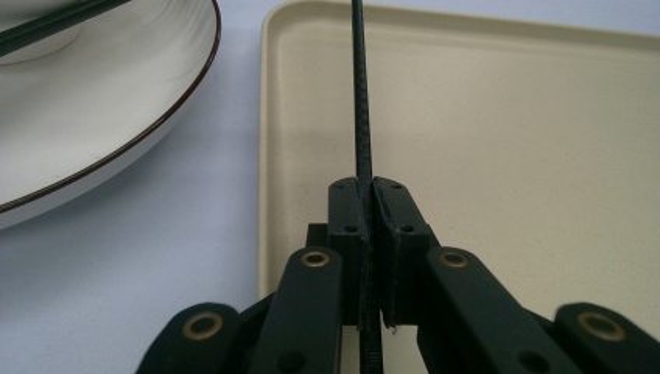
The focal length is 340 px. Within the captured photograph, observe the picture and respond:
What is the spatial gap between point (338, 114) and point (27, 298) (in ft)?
0.415

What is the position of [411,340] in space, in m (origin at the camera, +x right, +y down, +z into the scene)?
(0.022, 0.041, 0.089)

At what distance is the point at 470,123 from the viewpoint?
168mm

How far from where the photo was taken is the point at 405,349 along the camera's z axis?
0.091 m

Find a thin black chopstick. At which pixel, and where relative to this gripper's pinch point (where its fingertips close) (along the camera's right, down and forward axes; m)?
(358,94), offset (0.000, -0.040, 0.005)

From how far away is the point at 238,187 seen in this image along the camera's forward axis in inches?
5.02

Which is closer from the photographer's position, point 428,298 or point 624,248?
point 428,298

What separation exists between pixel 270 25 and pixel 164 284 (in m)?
0.135

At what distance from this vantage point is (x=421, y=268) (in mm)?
75

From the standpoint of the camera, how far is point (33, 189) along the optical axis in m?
0.106

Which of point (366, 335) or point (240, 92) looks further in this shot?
point (240, 92)

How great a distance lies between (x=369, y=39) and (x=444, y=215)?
0.389 ft

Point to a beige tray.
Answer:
[505,117]

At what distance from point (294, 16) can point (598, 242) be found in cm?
18.3

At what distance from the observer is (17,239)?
0.339ft

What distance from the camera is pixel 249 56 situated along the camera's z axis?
0.173 m

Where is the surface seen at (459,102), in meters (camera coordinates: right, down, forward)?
(0.068, -0.045, 0.177)

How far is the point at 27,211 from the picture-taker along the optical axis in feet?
0.267

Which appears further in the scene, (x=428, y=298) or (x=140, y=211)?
(x=140, y=211)
